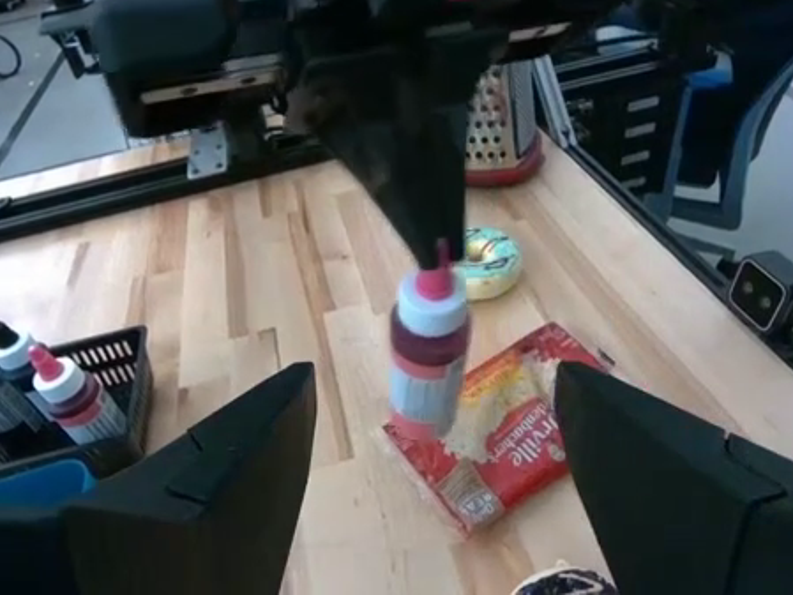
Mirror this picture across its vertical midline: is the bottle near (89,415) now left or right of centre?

Right

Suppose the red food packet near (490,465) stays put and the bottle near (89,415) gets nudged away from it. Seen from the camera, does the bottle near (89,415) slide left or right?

Left

